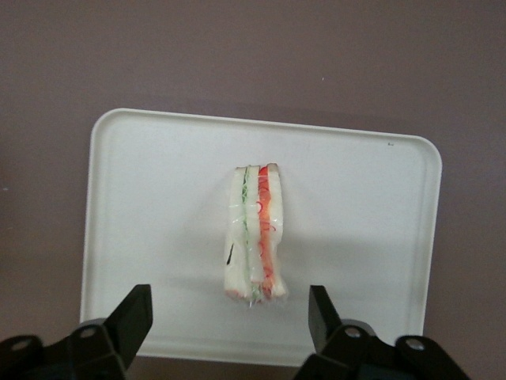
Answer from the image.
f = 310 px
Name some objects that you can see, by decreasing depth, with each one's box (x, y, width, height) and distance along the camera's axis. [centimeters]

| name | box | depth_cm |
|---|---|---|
| white tray | [81, 109, 360, 257] | 32.9 |
| wrapped sandwich | [225, 164, 62, 141] | 26.2 |

